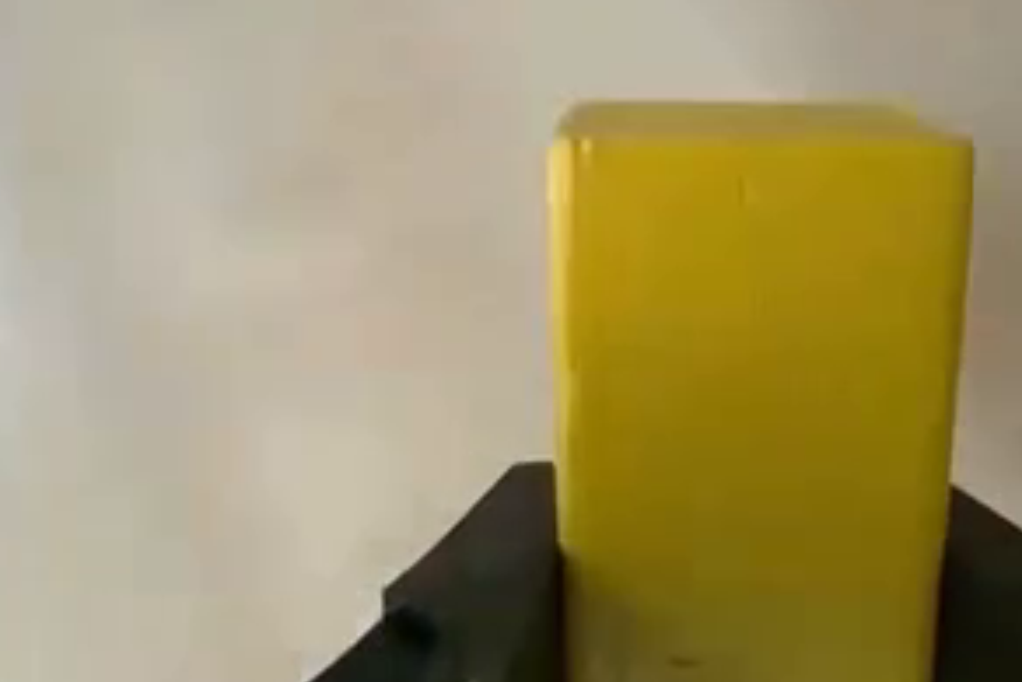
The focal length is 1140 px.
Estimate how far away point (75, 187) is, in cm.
25.5
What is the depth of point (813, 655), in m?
0.088
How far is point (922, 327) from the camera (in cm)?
8.1
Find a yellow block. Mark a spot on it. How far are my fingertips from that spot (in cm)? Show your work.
Where the fingertips would meet: at (751, 540), depth ≈ 11.0 cm
Yellow block: at (757, 222), depth ≈ 8.0 cm
Ahead = object depth - fingertip depth = 8.0 - 11.0 = -3.0 cm
Right of the fingertips ≈ -0.2 cm
Down from the fingertips ≈ -2.8 cm
Total distance = sqrt(ahead^2 + right^2 + down^2) = sqrt((-3.0)^2 + (-0.2)^2 + (-2.8)^2) = 4.1 cm
